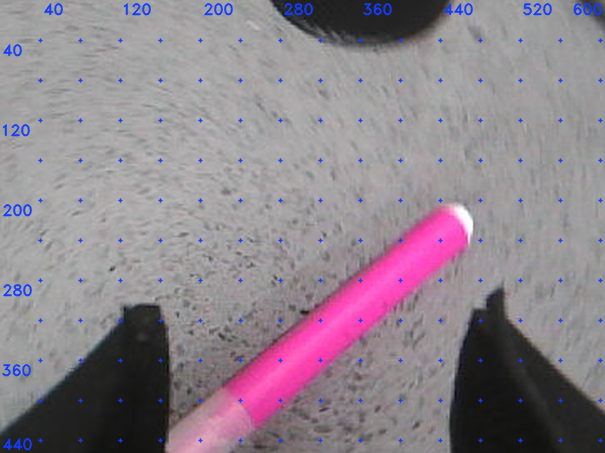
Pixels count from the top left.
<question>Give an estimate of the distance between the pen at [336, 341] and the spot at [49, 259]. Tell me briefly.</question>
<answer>About 9.6 centimeters, straight-line.</answer>
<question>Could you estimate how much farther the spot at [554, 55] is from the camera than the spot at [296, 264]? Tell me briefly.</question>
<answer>By about 5.2 centimeters.</answer>
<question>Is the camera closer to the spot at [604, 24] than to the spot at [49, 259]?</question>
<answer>no</answer>
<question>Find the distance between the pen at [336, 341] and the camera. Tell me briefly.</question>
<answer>25.2 centimeters.</answer>
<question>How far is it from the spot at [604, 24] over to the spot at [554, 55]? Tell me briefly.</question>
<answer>approx 3.1 centimeters</answer>
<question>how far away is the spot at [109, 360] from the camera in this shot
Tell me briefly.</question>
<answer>Somewhere near 9.7 centimeters.</answer>
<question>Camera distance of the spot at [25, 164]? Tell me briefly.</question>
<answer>Roughly 28.4 centimeters.</answer>
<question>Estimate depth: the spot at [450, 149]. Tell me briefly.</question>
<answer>30.2 centimeters.</answer>
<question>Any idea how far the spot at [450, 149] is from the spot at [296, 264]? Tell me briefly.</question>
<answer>My estimate is 7.5 centimeters.</answer>
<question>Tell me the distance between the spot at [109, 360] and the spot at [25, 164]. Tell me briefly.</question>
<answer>About 20.4 centimeters.</answer>
